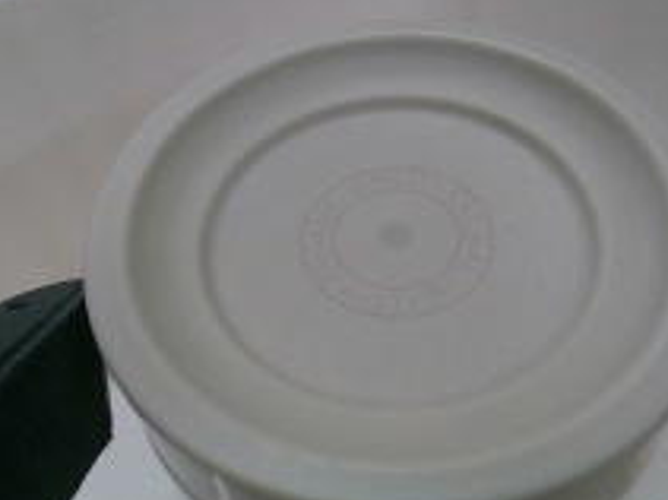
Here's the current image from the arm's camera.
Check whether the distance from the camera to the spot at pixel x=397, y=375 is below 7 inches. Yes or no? yes
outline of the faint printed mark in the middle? two concentric rings
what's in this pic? A close, slightly blurry view of a pale round lid or container end with a faint printed ring of text, with a dark object at the left edge.
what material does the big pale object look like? It looks like smooth matte plastic.
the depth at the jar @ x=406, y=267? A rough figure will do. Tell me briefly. Seen from the camera, the jar @ x=406, y=267 lies at a depth of 3 inches.
